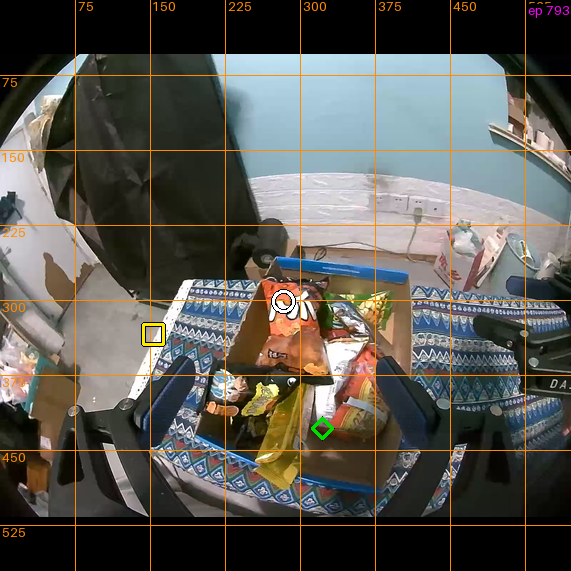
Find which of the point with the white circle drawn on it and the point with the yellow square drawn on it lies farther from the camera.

the point with the yellow square drawn on it

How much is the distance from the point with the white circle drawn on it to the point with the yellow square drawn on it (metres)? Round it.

0.98 m

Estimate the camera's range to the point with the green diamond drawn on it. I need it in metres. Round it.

0.24 m

